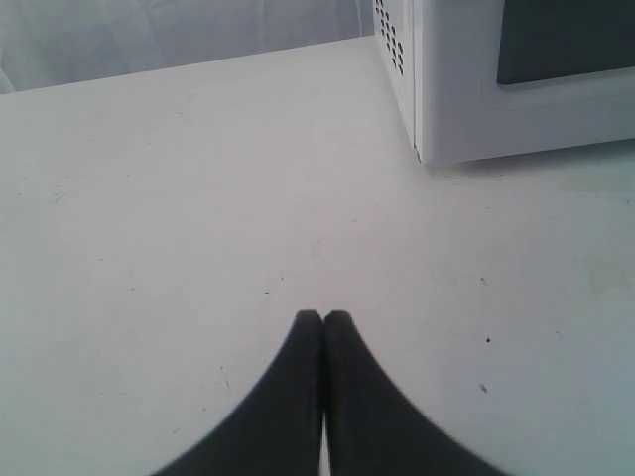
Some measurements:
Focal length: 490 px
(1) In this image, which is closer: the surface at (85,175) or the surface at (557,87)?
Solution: The surface at (557,87).
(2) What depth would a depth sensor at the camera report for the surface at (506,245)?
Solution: I'd say 36.6 centimetres.
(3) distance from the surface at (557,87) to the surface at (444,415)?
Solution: Best guess: 28.1 centimetres.
